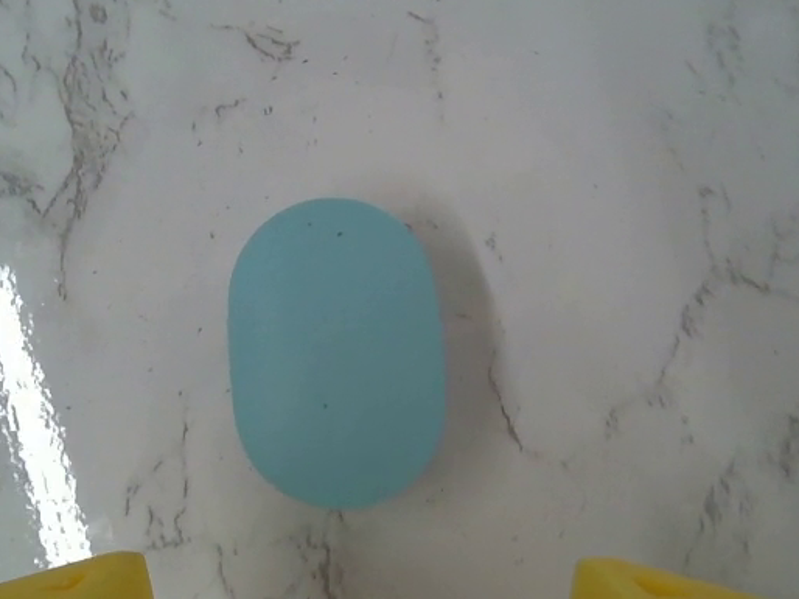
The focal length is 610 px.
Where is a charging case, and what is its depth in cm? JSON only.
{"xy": [336, 352], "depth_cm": 11.0}
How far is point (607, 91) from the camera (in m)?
0.144
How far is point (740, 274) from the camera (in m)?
0.137
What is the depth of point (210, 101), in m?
0.146
